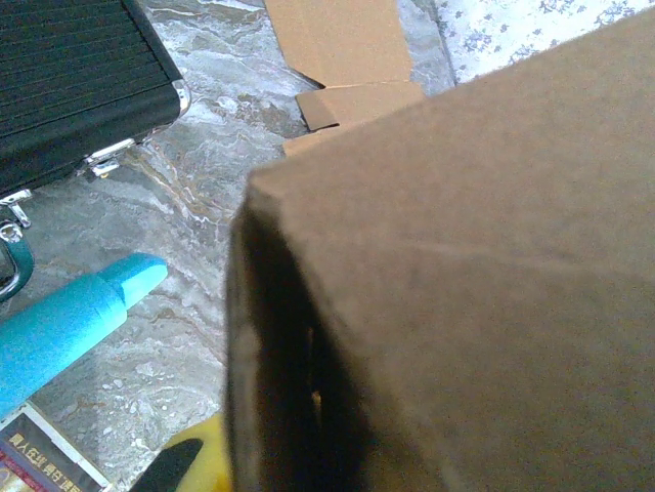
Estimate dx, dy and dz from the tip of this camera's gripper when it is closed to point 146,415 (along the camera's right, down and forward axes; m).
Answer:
(-0.108, 0.062, 0.135)

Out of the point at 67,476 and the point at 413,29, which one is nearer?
the point at 67,476

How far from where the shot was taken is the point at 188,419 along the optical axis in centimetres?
24.6

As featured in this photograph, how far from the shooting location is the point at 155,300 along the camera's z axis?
0.243 meters

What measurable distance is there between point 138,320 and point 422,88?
1.622 ft

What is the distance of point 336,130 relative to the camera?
0.400m

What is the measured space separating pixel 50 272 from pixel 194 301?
83 millimetres

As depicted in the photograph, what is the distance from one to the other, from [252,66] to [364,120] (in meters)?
0.151

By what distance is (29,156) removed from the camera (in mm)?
154

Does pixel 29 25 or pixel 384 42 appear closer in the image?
pixel 29 25

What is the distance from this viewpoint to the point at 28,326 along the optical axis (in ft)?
0.563

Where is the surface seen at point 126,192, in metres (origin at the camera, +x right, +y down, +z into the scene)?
(-0.124, -0.033, 0.241)

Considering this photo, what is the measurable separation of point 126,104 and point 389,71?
0.400m

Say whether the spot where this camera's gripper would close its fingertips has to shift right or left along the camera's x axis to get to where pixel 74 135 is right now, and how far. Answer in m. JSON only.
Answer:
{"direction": "left", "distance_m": 0.109}

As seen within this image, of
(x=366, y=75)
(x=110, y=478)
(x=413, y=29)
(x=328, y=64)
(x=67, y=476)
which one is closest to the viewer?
(x=67, y=476)

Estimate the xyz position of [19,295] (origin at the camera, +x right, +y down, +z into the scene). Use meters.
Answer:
(-0.153, 0.024, 0.194)

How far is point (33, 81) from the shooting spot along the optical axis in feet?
0.512

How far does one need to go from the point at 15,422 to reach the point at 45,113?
131 mm

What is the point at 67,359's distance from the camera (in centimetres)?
18.3

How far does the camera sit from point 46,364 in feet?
0.574

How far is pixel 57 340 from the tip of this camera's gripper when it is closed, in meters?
0.151

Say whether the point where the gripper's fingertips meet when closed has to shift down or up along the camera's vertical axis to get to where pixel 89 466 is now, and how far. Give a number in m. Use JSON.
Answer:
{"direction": "down", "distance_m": 0.069}

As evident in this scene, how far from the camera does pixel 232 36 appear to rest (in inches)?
12.77

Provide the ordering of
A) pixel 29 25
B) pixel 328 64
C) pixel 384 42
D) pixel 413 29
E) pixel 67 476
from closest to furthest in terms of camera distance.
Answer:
pixel 29 25, pixel 67 476, pixel 328 64, pixel 384 42, pixel 413 29

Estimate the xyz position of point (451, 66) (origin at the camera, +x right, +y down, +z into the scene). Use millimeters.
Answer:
(226, -341, 756)

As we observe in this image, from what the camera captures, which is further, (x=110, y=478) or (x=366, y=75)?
(x=366, y=75)

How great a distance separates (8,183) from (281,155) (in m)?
0.213
